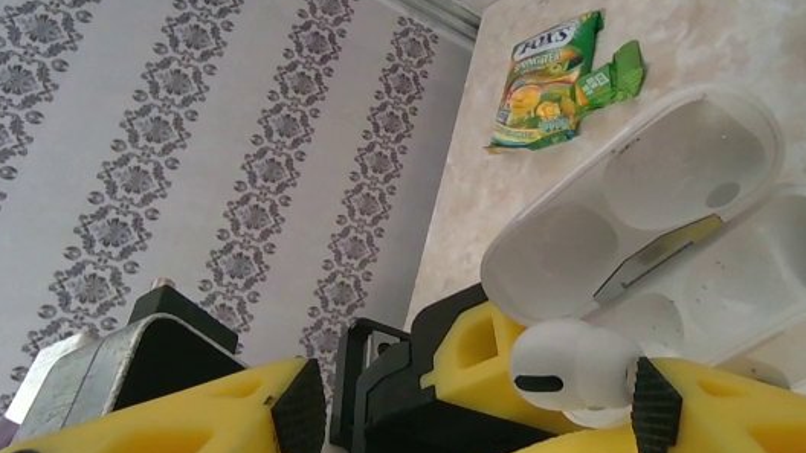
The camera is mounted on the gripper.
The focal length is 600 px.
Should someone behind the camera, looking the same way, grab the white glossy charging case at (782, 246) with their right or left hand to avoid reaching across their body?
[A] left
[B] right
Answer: B
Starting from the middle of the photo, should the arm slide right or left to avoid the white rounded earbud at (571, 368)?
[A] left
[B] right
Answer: A
